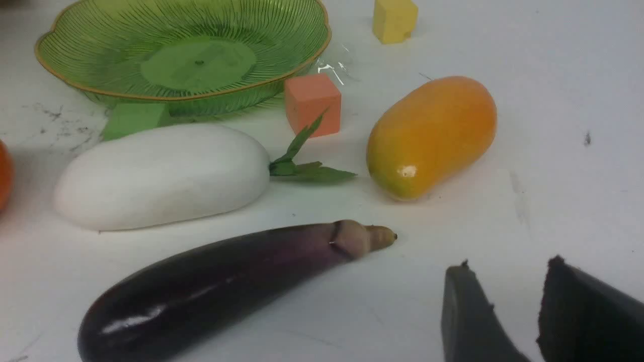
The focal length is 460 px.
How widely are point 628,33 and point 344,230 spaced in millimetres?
445

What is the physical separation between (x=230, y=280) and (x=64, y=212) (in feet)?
0.407

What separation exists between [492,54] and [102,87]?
364 mm

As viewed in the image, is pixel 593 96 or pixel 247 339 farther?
pixel 593 96

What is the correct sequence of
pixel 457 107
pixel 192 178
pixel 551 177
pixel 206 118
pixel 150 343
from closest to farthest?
pixel 150 343, pixel 192 178, pixel 457 107, pixel 551 177, pixel 206 118

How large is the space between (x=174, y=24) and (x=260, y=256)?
34.6 centimetres

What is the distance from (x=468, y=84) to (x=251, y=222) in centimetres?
17.2

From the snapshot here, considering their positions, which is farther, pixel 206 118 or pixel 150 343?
pixel 206 118

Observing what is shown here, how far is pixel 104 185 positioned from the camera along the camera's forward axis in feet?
0.836

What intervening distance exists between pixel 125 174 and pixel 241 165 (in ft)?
0.210

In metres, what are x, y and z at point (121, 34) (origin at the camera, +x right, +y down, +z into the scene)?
(-0.205, -0.151, 0.446)

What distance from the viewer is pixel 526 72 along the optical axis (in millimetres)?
432

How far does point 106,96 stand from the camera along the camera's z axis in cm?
32.9

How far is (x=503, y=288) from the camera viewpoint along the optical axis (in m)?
0.255

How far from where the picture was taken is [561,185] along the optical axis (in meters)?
0.319

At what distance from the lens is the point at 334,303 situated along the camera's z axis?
0.247m

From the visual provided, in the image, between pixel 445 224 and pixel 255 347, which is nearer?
pixel 255 347

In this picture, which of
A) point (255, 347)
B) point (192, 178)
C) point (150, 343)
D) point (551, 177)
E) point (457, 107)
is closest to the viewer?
point (150, 343)

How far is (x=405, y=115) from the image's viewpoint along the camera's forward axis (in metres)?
0.285

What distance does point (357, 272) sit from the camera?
262 millimetres

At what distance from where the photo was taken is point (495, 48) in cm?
46.7

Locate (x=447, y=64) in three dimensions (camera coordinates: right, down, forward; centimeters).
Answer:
(11.2, -12.1, 44.3)

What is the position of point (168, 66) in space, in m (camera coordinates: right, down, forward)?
(-0.153, -0.115, 0.429)
